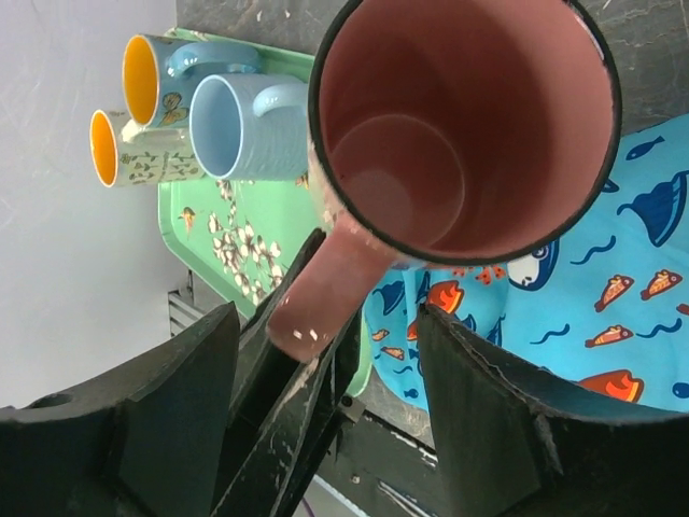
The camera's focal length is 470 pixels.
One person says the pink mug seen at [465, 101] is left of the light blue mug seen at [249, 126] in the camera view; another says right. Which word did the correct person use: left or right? Right.
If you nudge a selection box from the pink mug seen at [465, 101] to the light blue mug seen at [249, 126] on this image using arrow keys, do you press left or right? Left.
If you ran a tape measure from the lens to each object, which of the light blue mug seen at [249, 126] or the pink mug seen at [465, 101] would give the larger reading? The light blue mug.
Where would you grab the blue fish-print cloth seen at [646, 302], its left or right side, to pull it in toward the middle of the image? Left.
